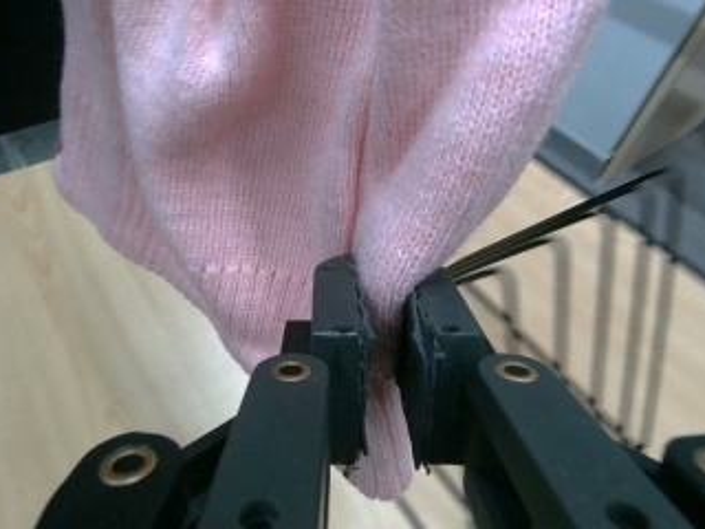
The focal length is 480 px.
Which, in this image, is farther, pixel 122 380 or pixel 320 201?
pixel 122 380

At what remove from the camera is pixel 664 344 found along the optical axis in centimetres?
38.9

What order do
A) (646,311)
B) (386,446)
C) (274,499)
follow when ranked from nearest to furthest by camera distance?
(274,499), (386,446), (646,311)

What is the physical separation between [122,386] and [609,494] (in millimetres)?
335

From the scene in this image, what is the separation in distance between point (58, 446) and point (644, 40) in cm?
144.8

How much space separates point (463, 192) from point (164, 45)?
0.08 m

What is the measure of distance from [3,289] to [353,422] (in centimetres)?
39.0

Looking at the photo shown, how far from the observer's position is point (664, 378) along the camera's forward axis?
1.214ft

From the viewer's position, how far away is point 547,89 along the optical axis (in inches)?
3.02

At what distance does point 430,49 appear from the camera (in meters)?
0.08

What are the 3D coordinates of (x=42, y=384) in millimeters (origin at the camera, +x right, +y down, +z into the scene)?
(-211, 82, 317)

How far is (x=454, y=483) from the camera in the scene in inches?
12.05

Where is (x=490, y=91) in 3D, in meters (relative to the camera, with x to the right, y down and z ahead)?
(0.022, -0.028, 0.077)

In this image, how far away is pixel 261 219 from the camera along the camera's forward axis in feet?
0.46

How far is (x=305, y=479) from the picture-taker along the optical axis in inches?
1.97

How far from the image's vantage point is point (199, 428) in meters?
0.31

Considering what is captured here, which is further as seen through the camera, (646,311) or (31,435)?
(646,311)

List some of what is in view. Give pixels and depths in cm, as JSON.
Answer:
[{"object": "pink fabric", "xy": [311, 142], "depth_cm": 11.9}]
